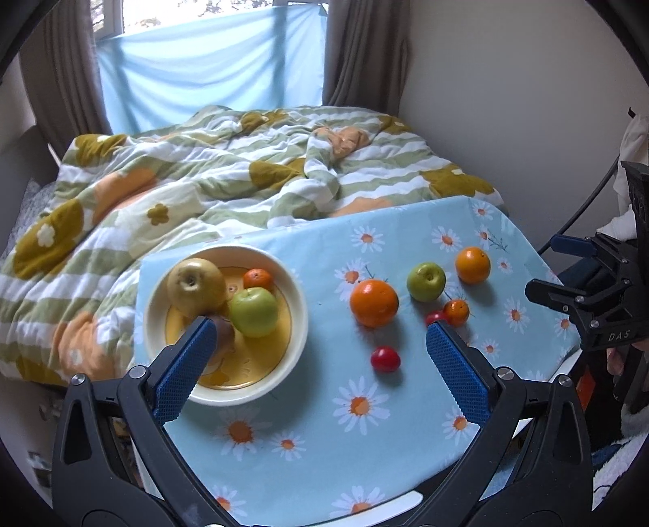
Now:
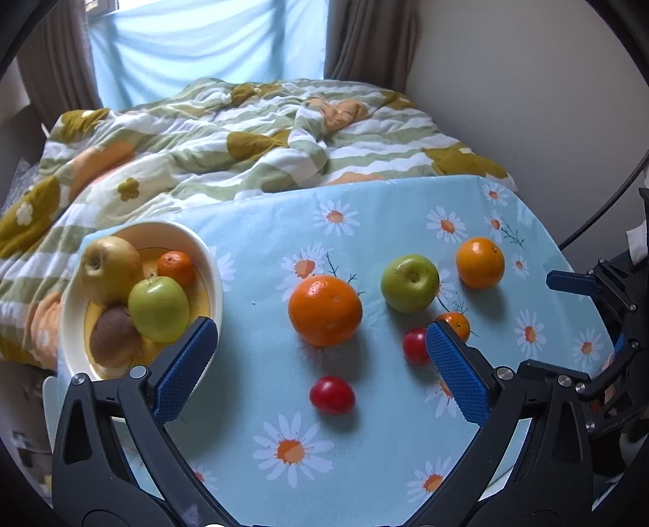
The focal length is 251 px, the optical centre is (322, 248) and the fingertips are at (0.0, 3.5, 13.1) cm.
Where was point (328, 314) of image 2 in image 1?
[380, 303]
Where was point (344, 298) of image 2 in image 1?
[388, 293]
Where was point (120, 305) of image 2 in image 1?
[213, 313]
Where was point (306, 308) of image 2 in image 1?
[364, 301]
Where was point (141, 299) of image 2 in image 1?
[246, 305]
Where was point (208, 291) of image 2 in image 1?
[286, 297]
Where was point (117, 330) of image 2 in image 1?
[219, 333]
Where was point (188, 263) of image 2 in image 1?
[269, 277]
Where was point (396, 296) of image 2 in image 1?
[419, 290]
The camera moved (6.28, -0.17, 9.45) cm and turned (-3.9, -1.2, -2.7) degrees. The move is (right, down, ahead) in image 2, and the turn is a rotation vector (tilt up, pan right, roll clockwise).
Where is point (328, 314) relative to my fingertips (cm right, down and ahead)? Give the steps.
Same point in image 1: (380, 303)
Lens distortion: small
Corrected for the turn = (380, 303) rotated by (3.9, 1.2, 2.7) degrees = (383, 288)
Disparity in x = 383 - 328 = 55 px
Pixels from centre = 383 - 322 = 61 px
Depth = (focal length * move right - pixels from centre * move ahead) / disparity = (251 * 6.28 - 61 * 9.45) / 55 = (1576.28 - 576.45) / 55 = 999.83 / 55 = 18.2 cm
Right of the camera = (x - centre x) * depth / focal length = (328 - 322) * 18.2 / 251 = 0.4 cm
Down from the camera = (y - centre y) * depth / focal length = (314 - 248) * 18.2 / 251 = 4.8 cm
Offset = (right, down, depth) - fingertips = (0.4, 4.8, 18.2) - (0.0, 3.5, 13.1) = (0.4, 1.3, 5.1) cm
Is that point where the fingertips would close? no
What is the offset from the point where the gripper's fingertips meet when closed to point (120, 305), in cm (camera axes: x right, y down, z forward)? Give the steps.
Same point in image 1: (213, 313)
Lens distortion: too large to triangulate
Depth ~ 16.5 cm
Right of the camera ~ -18.1 cm
Down from the camera ~ 5.1 cm
Offset = (right, down, depth) - fingertips = (-18.1, 5.1, 16.5) - (0.0, 3.5, 13.1) = (-18.1, 1.6, 3.4) cm
Is that point where the fingertips would close? no
